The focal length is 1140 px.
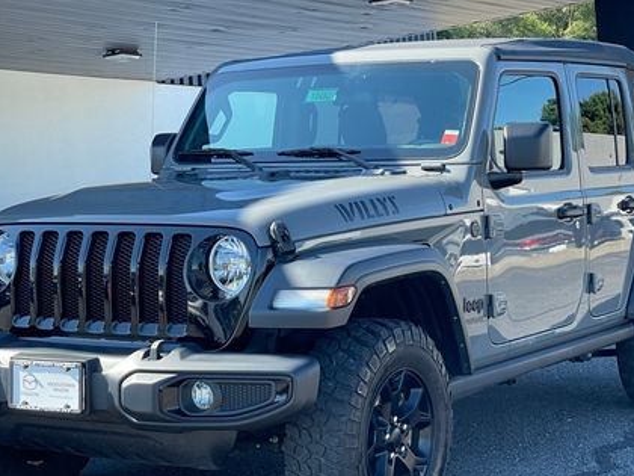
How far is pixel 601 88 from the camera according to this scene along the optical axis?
6354mm

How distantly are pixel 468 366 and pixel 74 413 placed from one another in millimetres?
1762

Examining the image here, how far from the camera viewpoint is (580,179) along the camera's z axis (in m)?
5.92

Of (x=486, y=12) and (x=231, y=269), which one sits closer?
(x=231, y=269)

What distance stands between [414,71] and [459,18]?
28.0ft

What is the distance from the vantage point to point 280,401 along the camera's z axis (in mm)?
3895

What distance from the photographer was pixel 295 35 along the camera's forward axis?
14.2 m

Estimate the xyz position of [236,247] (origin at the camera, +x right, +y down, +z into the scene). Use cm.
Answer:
(-29, 3, 408)

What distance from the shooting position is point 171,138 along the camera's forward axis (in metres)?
5.93

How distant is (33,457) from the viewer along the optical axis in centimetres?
518

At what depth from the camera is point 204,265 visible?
411 centimetres

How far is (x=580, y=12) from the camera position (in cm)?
6773

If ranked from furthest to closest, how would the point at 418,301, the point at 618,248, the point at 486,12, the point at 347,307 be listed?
the point at 486,12
the point at 618,248
the point at 418,301
the point at 347,307

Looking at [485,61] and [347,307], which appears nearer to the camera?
[347,307]

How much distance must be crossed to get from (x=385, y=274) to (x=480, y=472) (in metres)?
1.76

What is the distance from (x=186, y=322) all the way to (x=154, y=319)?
143mm

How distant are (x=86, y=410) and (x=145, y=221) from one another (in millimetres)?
715

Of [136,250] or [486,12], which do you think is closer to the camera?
[136,250]

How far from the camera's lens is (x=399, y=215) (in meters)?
4.59

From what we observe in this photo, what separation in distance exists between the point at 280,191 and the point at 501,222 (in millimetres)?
1198

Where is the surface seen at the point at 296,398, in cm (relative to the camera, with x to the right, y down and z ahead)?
(-7, 55, 390)

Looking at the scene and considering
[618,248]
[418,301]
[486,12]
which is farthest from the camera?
[486,12]

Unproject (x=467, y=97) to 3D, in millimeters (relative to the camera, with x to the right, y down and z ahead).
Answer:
(694, -648, 5265)
